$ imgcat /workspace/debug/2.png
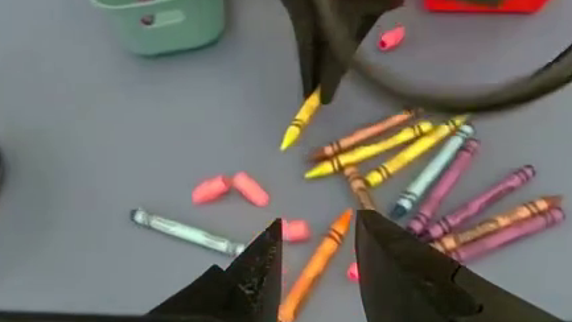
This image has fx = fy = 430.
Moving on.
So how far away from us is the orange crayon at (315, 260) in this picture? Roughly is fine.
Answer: 24 cm
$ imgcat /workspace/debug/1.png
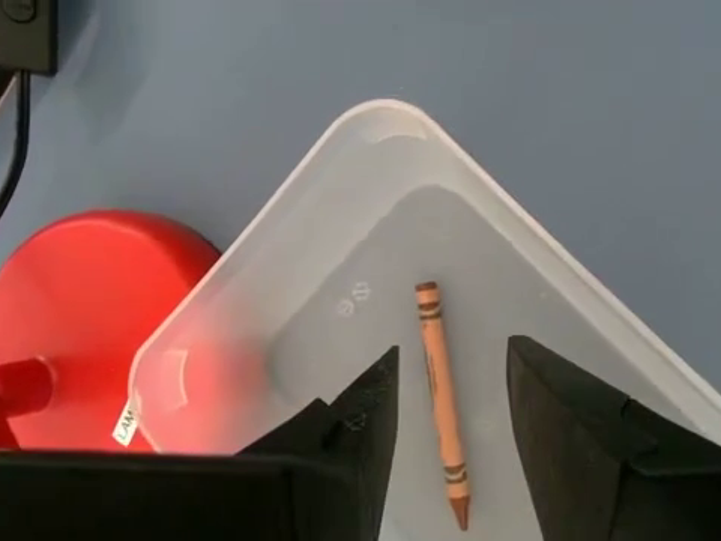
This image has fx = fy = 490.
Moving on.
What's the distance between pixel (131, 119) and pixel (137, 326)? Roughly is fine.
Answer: 11 cm
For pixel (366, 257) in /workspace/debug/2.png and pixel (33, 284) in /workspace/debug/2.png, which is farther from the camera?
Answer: pixel (33, 284) in /workspace/debug/2.png
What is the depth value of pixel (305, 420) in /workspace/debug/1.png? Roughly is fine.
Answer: 7 cm
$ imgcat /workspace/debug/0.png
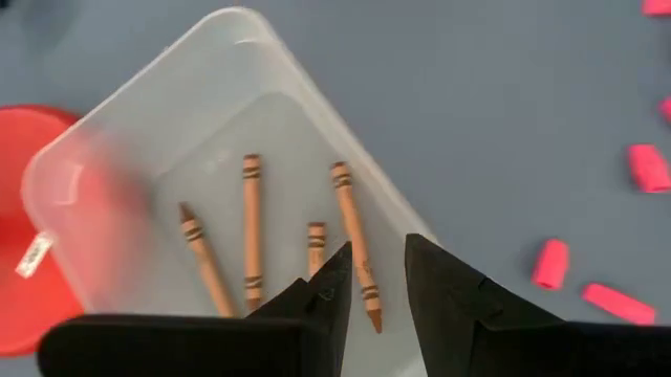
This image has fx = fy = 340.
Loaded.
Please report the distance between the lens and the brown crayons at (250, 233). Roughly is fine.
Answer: 19 cm
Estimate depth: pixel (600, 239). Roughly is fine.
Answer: 17 cm
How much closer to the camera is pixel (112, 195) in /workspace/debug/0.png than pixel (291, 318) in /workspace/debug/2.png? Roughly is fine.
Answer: 5 cm
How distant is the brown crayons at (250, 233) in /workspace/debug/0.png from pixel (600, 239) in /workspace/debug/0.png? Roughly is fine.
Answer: 18 cm
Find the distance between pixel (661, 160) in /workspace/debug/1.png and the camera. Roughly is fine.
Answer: 16 cm
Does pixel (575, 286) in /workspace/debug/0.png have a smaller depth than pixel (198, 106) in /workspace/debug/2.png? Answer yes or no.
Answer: yes
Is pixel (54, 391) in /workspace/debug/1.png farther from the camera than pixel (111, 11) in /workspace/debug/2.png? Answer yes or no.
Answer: no
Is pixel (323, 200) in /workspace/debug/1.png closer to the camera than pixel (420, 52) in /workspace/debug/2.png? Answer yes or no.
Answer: yes
